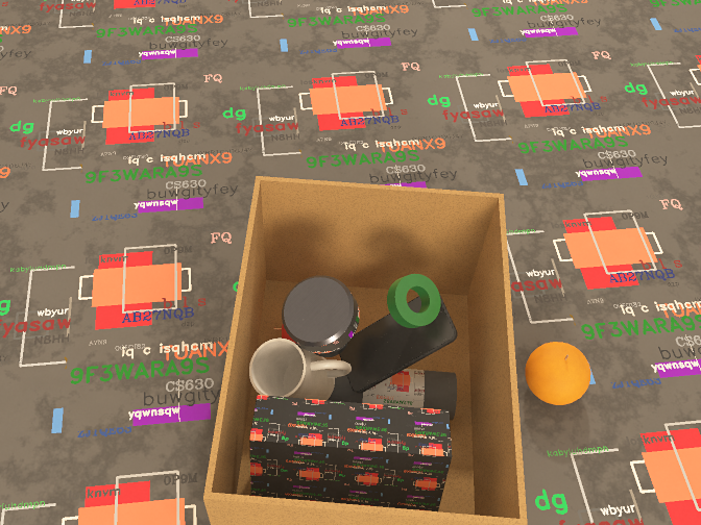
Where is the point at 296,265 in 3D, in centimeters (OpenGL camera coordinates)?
(-7.5, -0.4, -111.1)

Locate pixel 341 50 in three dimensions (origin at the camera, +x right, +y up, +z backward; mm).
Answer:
(-16, 382, -1444)

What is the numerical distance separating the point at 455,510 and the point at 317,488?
0.20 meters

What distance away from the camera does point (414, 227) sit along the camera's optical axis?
40.49 inches

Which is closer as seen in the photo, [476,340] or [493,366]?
[493,366]

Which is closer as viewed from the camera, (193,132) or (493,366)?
(493,366)

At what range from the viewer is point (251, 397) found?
3.408 ft

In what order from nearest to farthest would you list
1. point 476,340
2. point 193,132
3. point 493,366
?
point 493,366, point 476,340, point 193,132

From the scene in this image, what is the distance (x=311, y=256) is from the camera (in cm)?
109.3

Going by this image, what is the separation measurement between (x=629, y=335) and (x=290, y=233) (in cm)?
49.1

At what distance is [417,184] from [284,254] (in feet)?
0.94

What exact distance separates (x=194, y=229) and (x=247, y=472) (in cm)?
39.0

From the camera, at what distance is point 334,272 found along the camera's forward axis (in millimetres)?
1120

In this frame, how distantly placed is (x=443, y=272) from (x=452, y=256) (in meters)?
0.04

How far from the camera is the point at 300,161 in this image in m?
1.28

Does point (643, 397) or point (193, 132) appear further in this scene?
point (193, 132)

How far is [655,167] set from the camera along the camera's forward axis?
1.32 meters

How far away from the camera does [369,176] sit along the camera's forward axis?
50.14 inches

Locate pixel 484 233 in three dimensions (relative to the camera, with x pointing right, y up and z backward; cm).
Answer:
(17.0, 3.7, -103.1)

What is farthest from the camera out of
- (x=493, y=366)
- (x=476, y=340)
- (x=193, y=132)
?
(x=193, y=132)

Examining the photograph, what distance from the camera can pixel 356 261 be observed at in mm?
1097

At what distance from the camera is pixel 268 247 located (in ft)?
3.54

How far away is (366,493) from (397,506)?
4.2 centimetres
